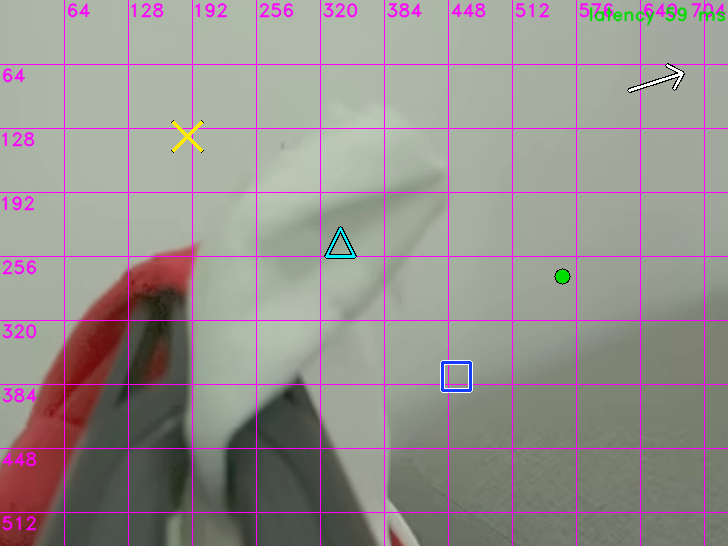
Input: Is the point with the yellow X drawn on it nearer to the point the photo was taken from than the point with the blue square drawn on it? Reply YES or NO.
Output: YES
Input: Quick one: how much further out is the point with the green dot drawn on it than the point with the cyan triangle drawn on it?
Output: 96.1 centimeters
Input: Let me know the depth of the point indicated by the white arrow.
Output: 110.5 centimeters
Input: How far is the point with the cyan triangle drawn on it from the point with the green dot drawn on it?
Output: 99.3 centimeters
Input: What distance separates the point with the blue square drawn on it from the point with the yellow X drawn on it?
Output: 48.4 centimeters
